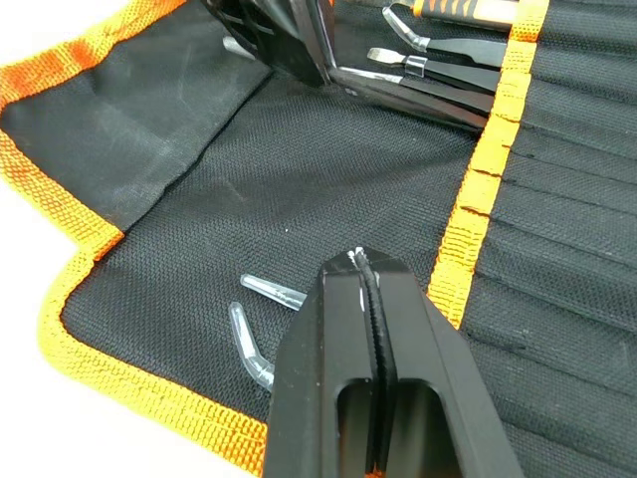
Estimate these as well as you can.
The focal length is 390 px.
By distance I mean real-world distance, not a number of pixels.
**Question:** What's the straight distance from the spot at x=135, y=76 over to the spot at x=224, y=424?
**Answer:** 14.0 cm

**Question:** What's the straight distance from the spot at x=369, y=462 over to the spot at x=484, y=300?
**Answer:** 5.0 cm

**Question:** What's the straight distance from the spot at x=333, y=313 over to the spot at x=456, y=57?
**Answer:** 12.2 cm

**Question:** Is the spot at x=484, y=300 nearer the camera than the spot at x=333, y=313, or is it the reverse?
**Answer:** The spot at x=333, y=313

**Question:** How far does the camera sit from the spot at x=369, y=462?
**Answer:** 6.5 cm

